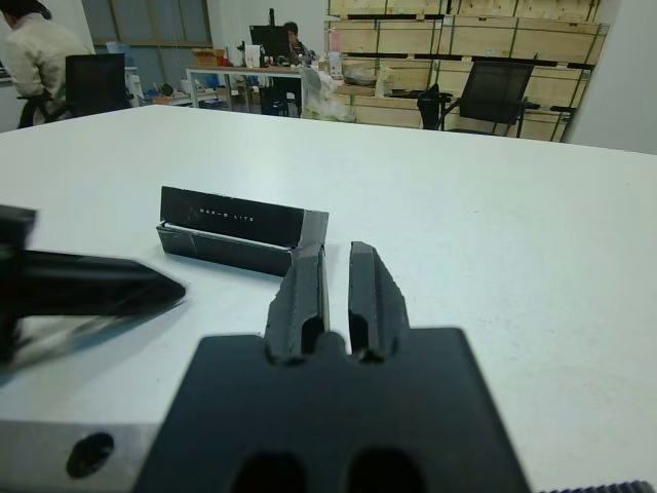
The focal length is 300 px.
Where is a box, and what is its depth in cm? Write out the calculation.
Location: (240, 233)
Endpoints: (235, 266), (246, 200)
Size in pixels = sqrt((246 - 235)^2 + (266 - 200)^2) = 67 px
True size ≈ 4.8 cm
Distance from the camera = focal length * true size / size in pixels = 300 * 4.8 / 67 = 21.5 cm
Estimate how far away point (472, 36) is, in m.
2.134
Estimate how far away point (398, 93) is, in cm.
248.2
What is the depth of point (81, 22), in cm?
281.9
